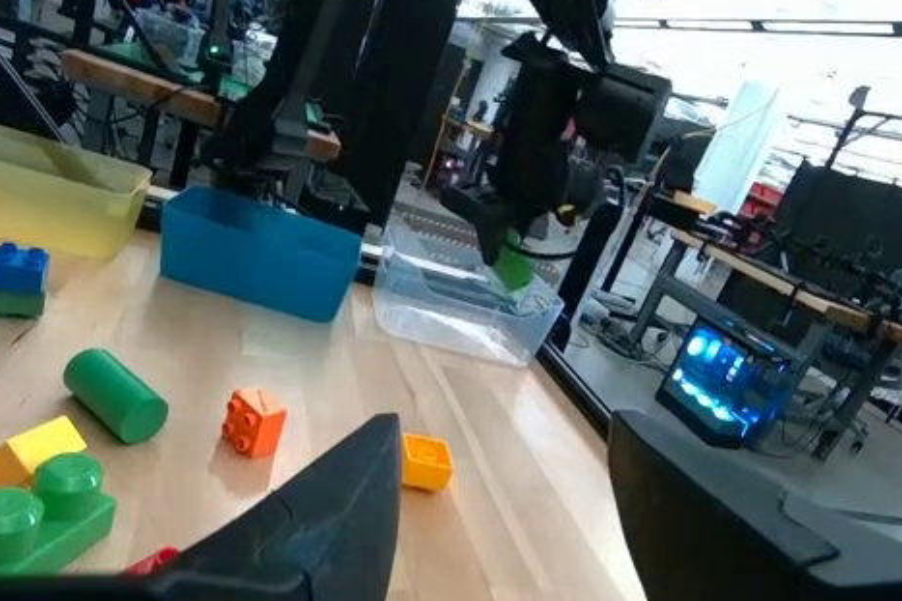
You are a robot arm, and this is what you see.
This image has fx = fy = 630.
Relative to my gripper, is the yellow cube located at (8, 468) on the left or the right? left
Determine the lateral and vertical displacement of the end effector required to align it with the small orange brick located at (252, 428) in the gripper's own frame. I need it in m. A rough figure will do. left 0.12m and down 0.13m
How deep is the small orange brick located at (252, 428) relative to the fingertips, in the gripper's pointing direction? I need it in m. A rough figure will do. 0.24m
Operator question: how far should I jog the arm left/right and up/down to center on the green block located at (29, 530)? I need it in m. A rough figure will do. left 0.17m and down 0.10m
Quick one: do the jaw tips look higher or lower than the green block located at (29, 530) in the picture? higher
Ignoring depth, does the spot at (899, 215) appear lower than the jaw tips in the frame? no
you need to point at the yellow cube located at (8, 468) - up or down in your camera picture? down
